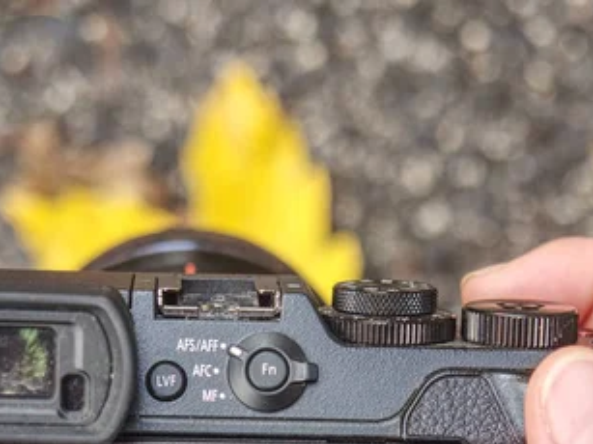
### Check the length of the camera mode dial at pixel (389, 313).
23 mm

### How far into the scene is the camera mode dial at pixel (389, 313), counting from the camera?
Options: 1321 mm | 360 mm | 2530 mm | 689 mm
360 mm

